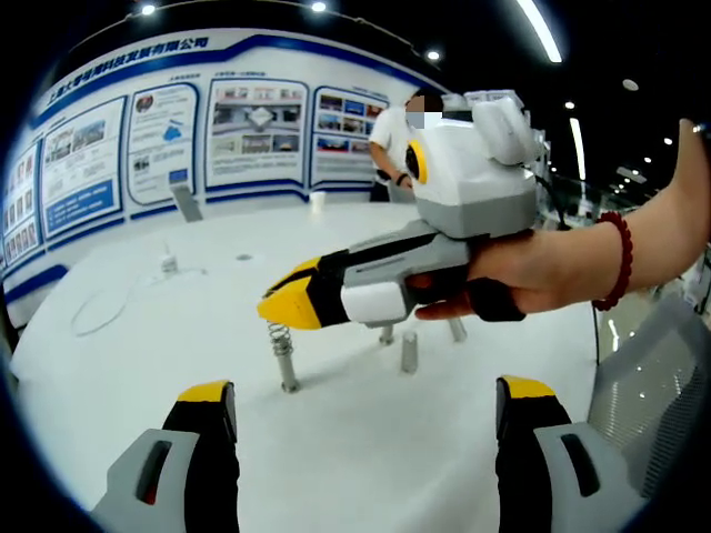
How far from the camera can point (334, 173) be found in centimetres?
235.4

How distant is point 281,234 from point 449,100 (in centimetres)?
261.2

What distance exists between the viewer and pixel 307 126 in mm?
1946

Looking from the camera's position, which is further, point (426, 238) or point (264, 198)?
point (264, 198)

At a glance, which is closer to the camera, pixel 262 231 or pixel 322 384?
pixel 322 384

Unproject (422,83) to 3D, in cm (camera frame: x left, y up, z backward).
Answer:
(-86.0, 265.0, -244.6)

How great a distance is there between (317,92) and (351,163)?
0.903m

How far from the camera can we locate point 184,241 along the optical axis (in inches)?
22.15

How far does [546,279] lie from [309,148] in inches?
94.53

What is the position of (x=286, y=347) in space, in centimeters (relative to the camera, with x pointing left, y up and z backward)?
(5.7, -5.7, -16.6)

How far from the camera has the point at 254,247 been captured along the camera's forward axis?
0.535 m

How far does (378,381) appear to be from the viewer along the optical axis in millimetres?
205

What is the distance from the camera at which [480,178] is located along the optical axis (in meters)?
0.094

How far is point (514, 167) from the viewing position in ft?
0.310

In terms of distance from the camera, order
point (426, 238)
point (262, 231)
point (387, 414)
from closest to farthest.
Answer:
1. point (426, 238)
2. point (387, 414)
3. point (262, 231)

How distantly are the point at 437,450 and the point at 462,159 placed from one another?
7.64 inches

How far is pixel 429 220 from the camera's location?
14.6 cm
